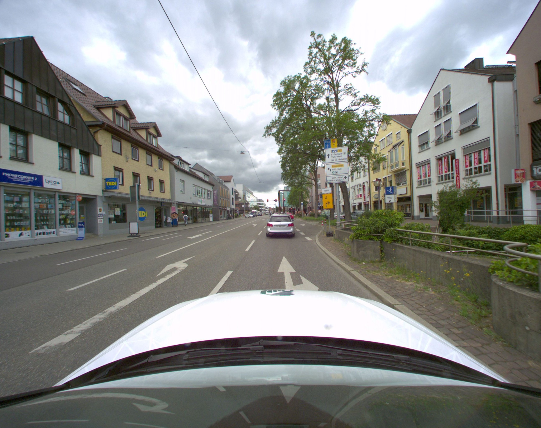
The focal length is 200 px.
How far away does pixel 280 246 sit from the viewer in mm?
9469

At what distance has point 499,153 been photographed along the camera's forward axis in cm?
1615

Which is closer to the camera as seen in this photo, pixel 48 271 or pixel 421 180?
pixel 48 271

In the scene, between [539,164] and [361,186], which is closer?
[539,164]

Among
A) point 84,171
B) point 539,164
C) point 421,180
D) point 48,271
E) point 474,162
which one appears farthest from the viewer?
point 421,180

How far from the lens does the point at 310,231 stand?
1659cm

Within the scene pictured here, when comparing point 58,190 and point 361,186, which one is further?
point 361,186

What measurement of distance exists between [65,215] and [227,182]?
49.6m

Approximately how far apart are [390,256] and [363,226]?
117 cm

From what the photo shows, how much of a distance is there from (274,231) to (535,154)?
16280 mm

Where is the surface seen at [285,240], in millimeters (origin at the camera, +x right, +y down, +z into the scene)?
(638, 1540, 11577)

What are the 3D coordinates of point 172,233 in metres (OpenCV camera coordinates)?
(-8.97, 1.84, 17.79)

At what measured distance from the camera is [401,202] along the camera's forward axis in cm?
3278

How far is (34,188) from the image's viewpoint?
11.4 m

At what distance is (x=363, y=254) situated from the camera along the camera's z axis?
6.05 m

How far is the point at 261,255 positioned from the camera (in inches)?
295

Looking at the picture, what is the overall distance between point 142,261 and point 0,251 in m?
9.71

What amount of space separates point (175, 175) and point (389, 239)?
28633mm

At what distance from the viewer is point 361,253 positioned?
20.0 feet

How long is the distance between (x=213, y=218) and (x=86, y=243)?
118ft

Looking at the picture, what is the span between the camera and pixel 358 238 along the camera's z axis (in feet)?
19.9

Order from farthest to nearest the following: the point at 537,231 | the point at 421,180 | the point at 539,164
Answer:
the point at 421,180
the point at 539,164
the point at 537,231

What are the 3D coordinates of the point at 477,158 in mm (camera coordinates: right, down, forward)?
(18205, -4776, 18183)
